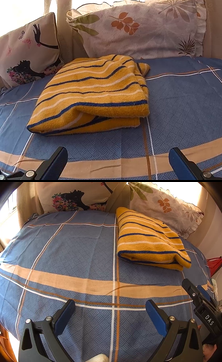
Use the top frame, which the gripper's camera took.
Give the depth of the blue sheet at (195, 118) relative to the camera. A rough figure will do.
16 centimetres or so.
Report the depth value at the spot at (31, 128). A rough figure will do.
The camera is 18 centimetres from the spot at (31, 128).
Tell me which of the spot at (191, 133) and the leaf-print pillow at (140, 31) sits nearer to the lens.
the spot at (191, 133)
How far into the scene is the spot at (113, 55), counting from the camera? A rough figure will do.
The spot at (113, 55) sits about 30 centimetres away.
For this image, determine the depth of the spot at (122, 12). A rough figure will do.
I'd say 33 centimetres.
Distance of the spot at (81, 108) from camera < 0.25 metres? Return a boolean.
True
